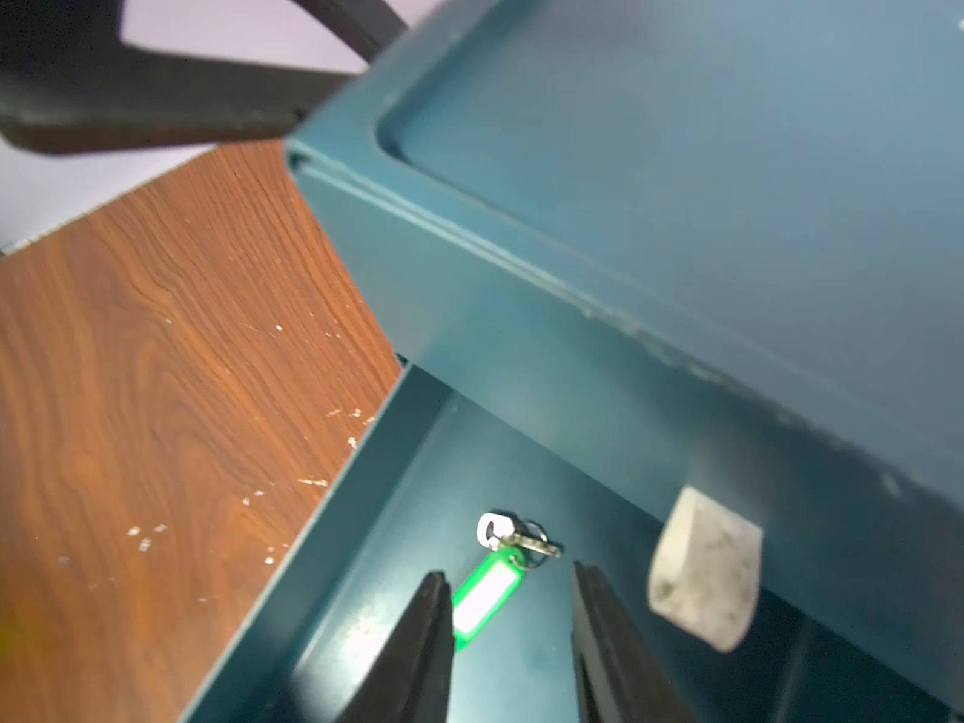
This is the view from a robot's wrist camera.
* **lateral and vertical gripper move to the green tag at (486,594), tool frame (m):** left by 0.001, down by 0.097
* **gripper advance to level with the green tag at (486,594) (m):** 0.068
